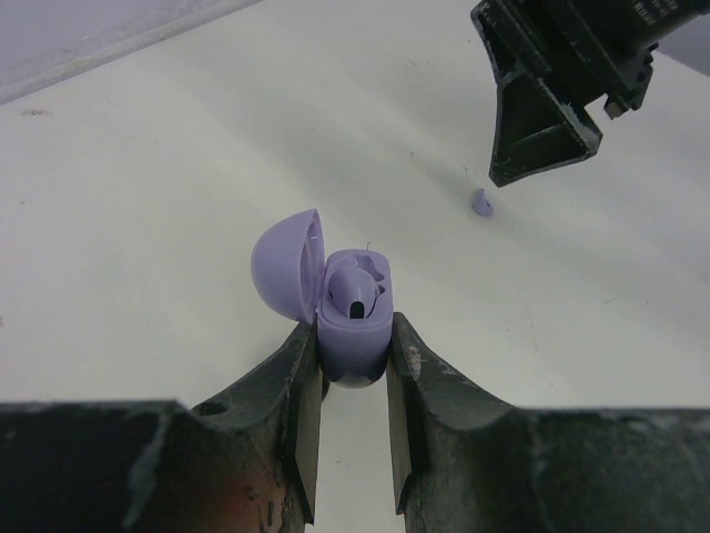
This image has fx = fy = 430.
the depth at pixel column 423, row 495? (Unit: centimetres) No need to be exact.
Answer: It's 7 cm away.
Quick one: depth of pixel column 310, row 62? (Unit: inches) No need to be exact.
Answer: Estimated at 20 in.
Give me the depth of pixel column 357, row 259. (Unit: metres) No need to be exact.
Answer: 0.13 m or so.
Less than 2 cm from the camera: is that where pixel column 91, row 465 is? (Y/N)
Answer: N.
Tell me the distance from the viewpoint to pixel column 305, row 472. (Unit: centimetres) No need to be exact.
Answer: That's 9 cm.
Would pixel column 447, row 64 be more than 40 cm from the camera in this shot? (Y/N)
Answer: Y.
